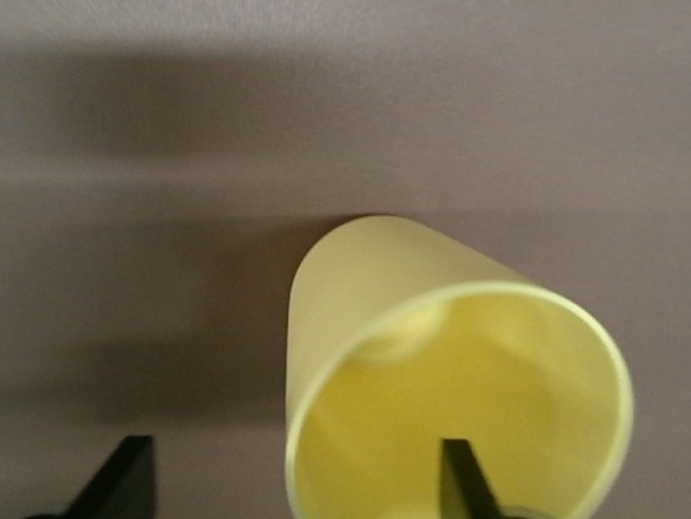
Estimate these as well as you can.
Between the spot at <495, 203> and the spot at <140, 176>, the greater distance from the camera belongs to the spot at <495, 203>.
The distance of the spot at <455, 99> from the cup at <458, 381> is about 8.8cm.
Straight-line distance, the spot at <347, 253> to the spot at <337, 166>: 3.4cm.
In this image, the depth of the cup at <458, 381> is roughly 19.1cm.
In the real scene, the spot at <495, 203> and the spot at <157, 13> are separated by 12.2cm, point to point.
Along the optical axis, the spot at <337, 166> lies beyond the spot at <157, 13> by 2.7cm.
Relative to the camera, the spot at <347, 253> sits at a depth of 17.1cm.
